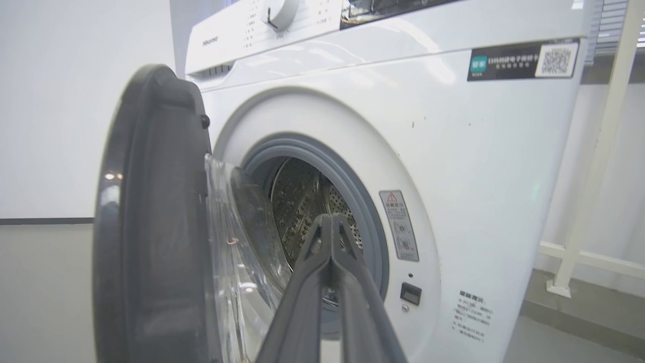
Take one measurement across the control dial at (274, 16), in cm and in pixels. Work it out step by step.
Physical size ≈ 3.9 cm
Endpoints: (262, 16), (295, 16)
Size in the image = 295 - 262 = 33 px
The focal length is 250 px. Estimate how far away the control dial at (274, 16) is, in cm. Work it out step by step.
Depth = focal length × physical size / size in the image = 250 × 3.9 / 33 = 29.5 cm
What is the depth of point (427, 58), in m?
0.20
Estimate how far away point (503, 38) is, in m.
0.17
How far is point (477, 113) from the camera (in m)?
0.19
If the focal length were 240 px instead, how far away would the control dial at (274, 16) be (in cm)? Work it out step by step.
Depth = focal length × physical size / size in the image = 240 × 3.9 / 33 = 28.4 cm
